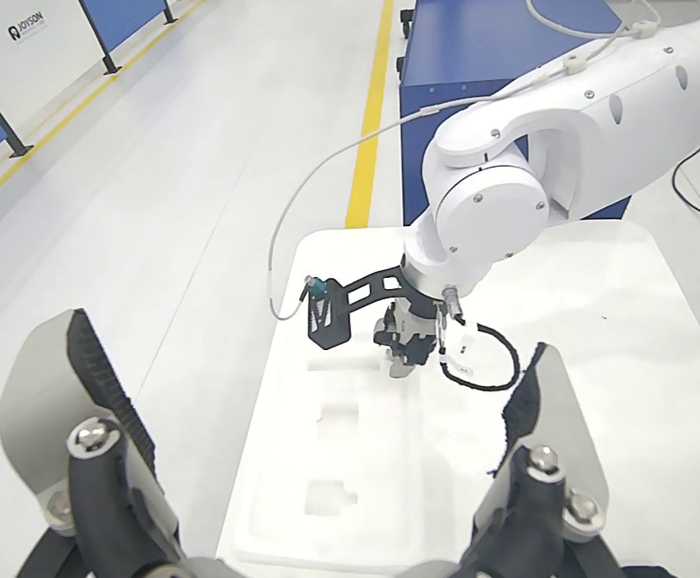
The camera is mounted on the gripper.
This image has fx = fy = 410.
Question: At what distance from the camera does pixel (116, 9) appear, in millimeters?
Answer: Roughly 3876 mm

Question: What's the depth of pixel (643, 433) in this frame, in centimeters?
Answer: Roughly 47.4 cm

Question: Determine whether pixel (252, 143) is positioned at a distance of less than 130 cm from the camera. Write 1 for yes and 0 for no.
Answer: 0

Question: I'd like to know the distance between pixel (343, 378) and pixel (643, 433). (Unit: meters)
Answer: Roughly 0.359 m

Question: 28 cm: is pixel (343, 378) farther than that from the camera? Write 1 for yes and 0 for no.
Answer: 1

